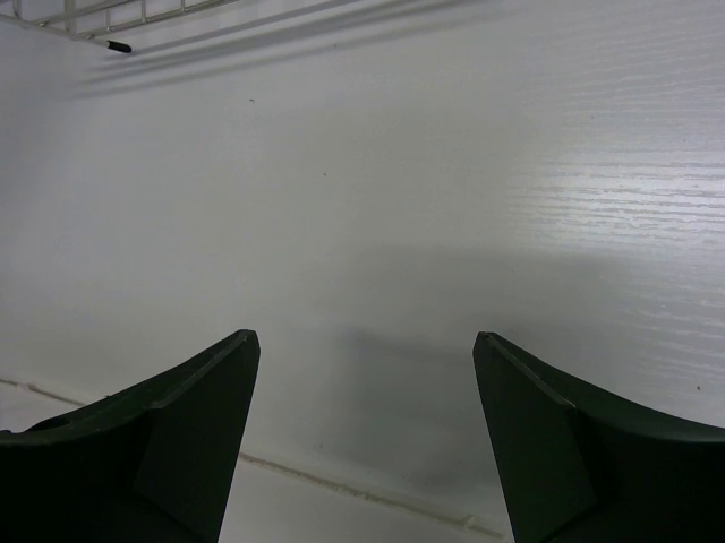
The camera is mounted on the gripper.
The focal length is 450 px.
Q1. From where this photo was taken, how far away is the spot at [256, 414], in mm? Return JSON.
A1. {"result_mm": 256}

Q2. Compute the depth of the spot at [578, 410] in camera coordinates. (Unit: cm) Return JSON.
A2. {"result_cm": 8}

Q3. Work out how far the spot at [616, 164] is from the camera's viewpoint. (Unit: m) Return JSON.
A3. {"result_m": 0.17}

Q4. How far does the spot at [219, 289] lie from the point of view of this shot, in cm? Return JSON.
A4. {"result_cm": 26}

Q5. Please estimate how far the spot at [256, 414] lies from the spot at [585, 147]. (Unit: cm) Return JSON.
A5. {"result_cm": 22}

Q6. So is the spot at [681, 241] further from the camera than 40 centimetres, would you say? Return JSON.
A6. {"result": false}

